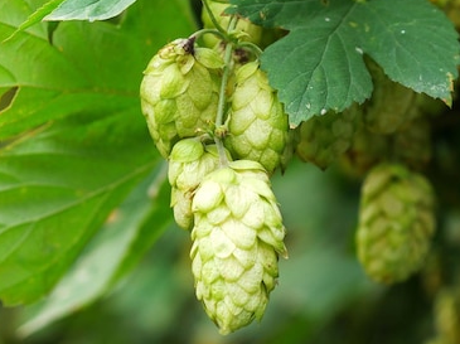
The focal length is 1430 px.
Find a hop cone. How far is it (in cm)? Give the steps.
Location: (236, 243)
Endpoints: (231, 332), (238, 160)
Span in pixels = √((238 - 231)² + (332 - 160)²) = 172 px
Real span ≈ 3.8 cm
Distance from the camera = focal length × real span / span in pixels = 1430 × 3.8 / 172 = 31.6 cm
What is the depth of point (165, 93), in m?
0.333
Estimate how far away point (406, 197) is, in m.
0.398
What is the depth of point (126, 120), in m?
0.411
